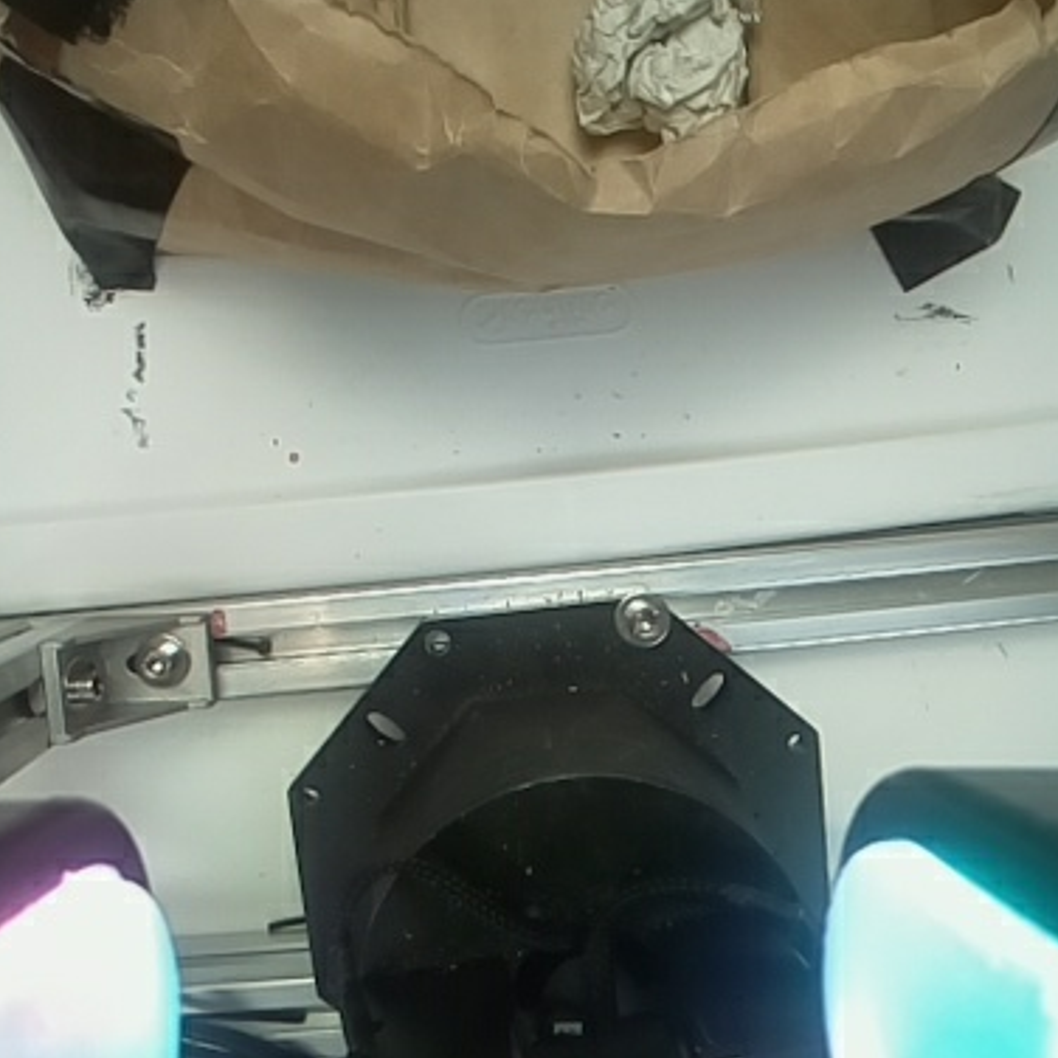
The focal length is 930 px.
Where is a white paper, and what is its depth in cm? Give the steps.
Pixel: (668, 29)
Edges: (578, 29), (747, 29)
Apparent size = 747 - 578 = 169 px
Actual size ~ 4.6 cm
Depth = focal length * actual size / apparent size = 930 * 4.6 / 169 = 25.3 cm
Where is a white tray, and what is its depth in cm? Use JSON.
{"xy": [536, 437], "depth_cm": 28.7}
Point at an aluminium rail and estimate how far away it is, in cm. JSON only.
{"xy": [733, 592], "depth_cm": 28.6}
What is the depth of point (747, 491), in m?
0.284
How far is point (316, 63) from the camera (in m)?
0.152
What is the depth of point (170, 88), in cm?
16.4
